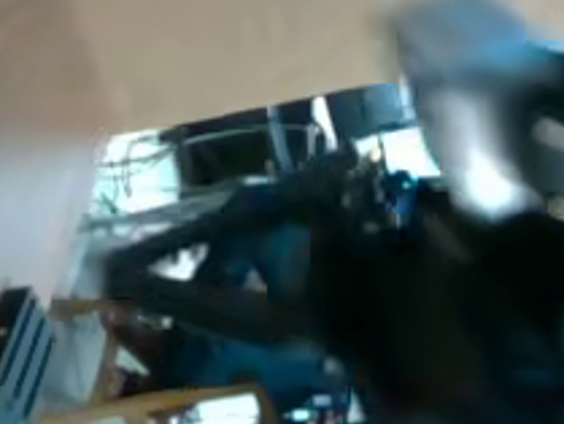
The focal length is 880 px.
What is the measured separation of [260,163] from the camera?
11.661 feet

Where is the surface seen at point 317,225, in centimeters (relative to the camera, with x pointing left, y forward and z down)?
(-1.0, 26.2, 0.4)

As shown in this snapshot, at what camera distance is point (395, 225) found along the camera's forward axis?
26.3cm

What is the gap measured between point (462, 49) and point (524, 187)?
0.118ft

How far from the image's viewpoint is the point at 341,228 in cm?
26.3

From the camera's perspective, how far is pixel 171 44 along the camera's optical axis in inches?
37.12

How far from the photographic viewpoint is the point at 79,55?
918 mm

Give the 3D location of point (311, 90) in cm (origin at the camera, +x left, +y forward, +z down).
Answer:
(-3.1, 97.2, -13.5)

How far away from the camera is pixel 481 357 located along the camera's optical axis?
20.5 centimetres

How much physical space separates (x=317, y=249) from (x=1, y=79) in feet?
1.778

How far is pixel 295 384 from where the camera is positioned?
200.1 centimetres

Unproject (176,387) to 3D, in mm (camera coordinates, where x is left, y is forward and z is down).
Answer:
(252, 2083, 414)

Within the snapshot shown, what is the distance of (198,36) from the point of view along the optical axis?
3.069 feet

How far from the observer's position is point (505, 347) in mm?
208
